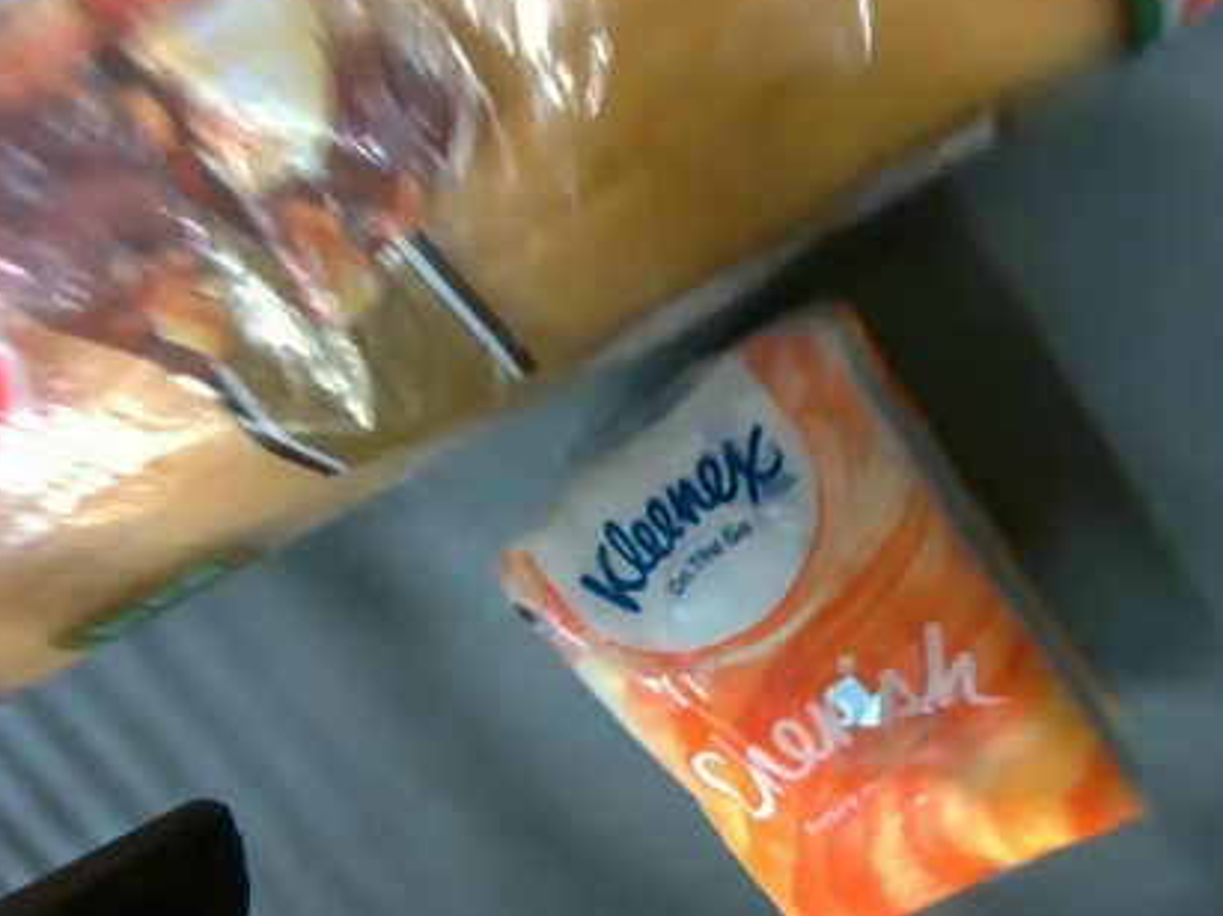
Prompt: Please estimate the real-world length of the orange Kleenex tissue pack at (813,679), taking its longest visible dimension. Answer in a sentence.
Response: The longest visible dimension of the orange Kleenex tissue pack at (813,679) is 7.3cm.

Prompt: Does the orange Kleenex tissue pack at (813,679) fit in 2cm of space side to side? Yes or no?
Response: No.

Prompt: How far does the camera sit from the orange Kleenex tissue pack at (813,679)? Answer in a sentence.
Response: Seen from the camera, the orange Kleenex tissue pack at (813,679) lies at a depth of 12.0cm.

